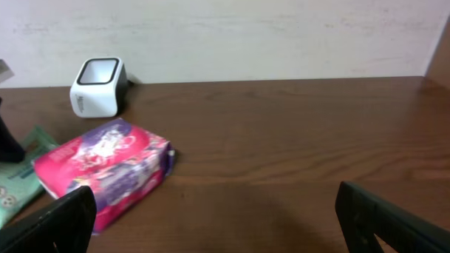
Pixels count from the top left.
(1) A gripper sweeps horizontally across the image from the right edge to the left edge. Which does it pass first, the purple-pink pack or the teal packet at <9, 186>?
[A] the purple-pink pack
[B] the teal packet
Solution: [A]
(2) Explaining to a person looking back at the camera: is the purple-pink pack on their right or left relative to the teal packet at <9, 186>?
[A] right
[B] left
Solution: [B]
